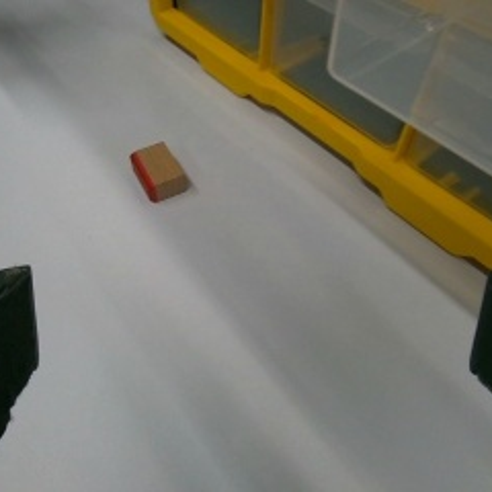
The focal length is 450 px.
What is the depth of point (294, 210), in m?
0.28
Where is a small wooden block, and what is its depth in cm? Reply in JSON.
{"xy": [158, 171], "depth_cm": 27.9}
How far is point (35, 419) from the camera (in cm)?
20.7
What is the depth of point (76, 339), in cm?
23.0
